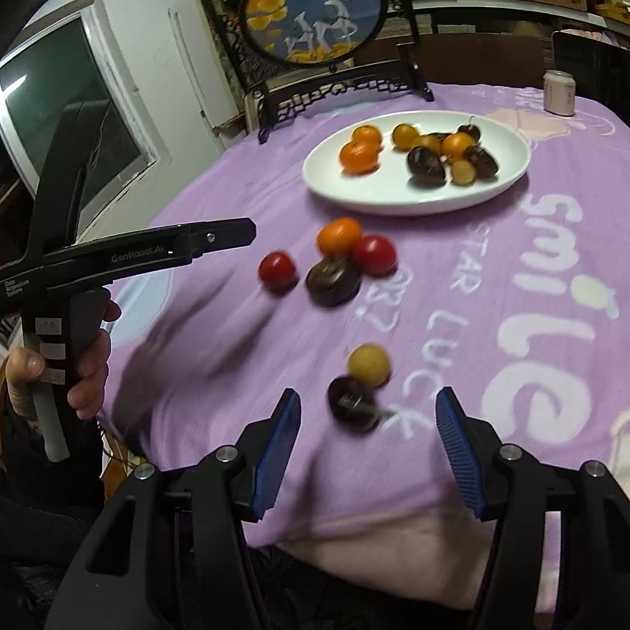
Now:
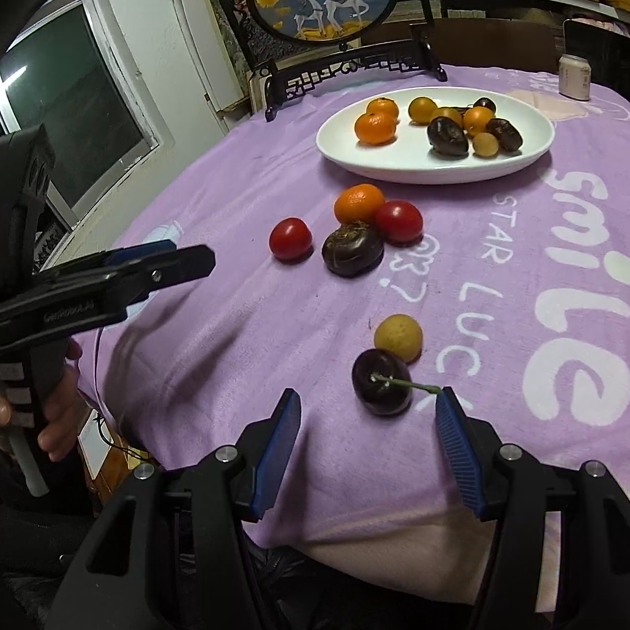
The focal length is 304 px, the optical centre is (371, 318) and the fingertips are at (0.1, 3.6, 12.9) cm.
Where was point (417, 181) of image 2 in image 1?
[395, 213]
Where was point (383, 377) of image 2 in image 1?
[352, 401]
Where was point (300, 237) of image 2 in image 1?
[286, 269]
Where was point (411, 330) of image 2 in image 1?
[379, 358]
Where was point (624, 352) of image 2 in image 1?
[585, 373]
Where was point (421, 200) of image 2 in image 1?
[398, 230]
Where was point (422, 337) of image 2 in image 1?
[391, 364]
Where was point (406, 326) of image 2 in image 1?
[374, 355]
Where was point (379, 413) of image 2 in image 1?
[351, 430]
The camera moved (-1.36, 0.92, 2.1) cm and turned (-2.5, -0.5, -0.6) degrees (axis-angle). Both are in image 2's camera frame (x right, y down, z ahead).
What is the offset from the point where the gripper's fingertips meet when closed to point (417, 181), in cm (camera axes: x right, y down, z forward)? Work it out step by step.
Same point in image 1: (395, 213)
Lens distortion: too large to triangulate
Estimated depth ~ 22.2 cm
Right of the camera ~ 3.7 cm
Down from the camera ~ -10.9 cm
From the fingertips = (right, down, depth) - fingertips = (3.7, -10.9, 22.2) - (0.1, 3.6, 12.9) = (3.6, -14.5, 9.3) cm
Between the fingers? no
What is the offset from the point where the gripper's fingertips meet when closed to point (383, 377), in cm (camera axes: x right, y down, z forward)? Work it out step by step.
Same point in image 1: (352, 401)
Lens distortion: small
Corrected for the turn = (352, 401) rotated by (2.5, 0.5, 0.6) degrees = (354, 387)
Parallax in x = 354 - 383 = -29 px
Pixels from centre = 354 - 371 = -17 px
Depth = (focal length * move right - pixels from centre * move ahead) / parallax = (304 * (-1.36) - (-17) * 2.1) / (-29) = (-413.44 - (-35.7)) / (-29) = -377.74 / (-29) = 13.0 cm
Right of the camera = (x - centre x) * depth / focal length = (383 - 371) * 13.0 / 304 = 0.5 cm
Down from the camera = (y - centre y) * depth / focal length = (377 - 318) * 13.0 / 304 = 2.5 cm
From the fingertips = (right, down, depth) - fingertips = (0.5, 2.5, 13.0) - (0.1, 3.6, 12.9) = (0.4, -1.1, 0.1) cm
Between the fingers? maybe
